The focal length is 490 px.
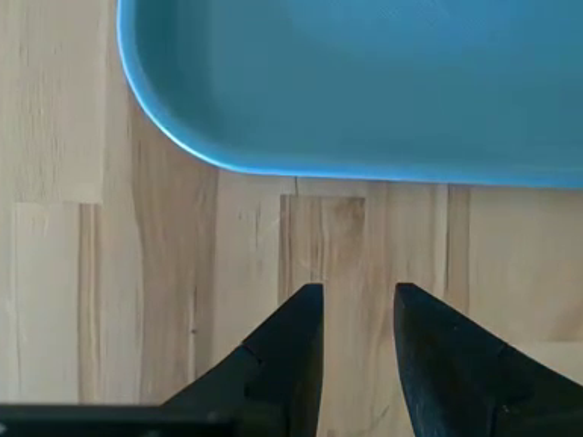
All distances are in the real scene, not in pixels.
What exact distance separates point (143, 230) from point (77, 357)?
0.237 ft

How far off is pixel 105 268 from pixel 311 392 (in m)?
0.203

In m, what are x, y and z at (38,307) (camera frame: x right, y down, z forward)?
(-0.126, 0.045, 0.251)

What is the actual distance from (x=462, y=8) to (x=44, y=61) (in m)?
0.214

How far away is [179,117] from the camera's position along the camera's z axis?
23.9 centimetres

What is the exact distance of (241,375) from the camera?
0.065 meters

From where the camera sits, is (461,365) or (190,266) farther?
(190,266)

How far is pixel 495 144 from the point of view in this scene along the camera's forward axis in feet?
0.835

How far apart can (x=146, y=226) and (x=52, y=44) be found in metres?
0.100

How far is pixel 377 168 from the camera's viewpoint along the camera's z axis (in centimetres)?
24.8

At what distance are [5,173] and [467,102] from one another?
0.777ft

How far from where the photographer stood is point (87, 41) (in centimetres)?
24.9

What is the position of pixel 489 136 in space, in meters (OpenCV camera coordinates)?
(0.105, -0.043, 0.254)

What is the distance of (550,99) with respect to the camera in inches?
10.05

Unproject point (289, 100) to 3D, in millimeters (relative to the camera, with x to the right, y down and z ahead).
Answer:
(0, -60, 251)

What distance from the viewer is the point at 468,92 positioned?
0.832 ft

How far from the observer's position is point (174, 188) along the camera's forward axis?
0.825 feet

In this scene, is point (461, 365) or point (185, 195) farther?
point (185, 195)

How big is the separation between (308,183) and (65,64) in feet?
0.439

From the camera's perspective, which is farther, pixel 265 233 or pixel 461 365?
pixel 265 233

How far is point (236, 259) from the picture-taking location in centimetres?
25.3
